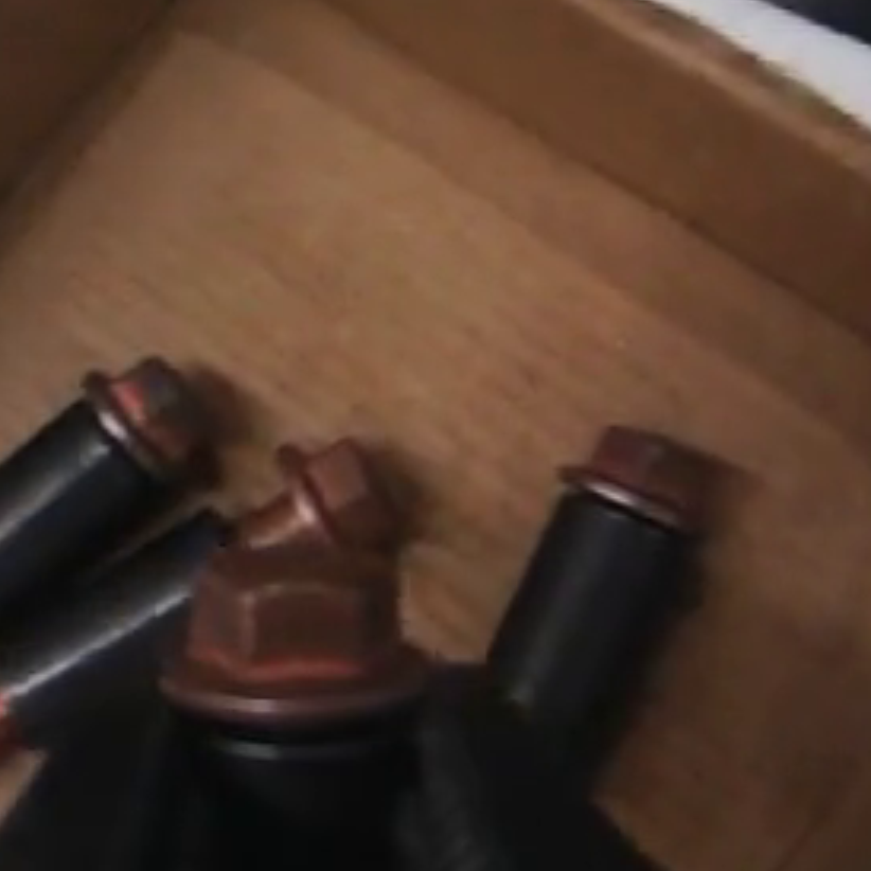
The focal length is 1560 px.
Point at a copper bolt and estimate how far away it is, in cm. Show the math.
Position in the image: (294, 643)
Opposite edges: (189, 635), (402, 635)
Apparent size = 402 - 189 = 213 px
Actual size ≈ 1.5 cm
Distance = focal length × actual size / apparent size = 1560 × 1.5 / 213 = 11.0 cm
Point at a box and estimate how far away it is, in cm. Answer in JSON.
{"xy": [236, 103], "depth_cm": 23.8}
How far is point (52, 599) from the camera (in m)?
0.216
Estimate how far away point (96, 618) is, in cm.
20.9
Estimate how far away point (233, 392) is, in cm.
22.9
